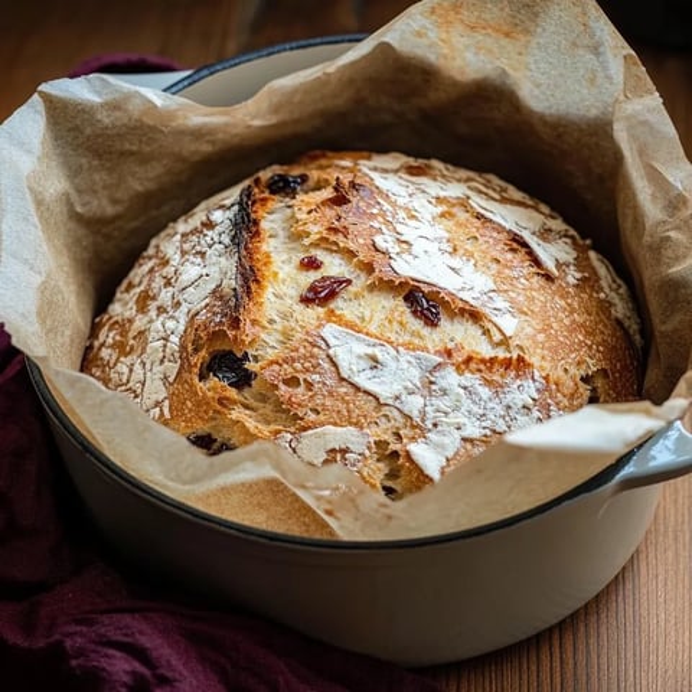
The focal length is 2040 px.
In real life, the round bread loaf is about 21.8 cm long.
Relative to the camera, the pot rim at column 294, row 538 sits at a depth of 72.9 cm.
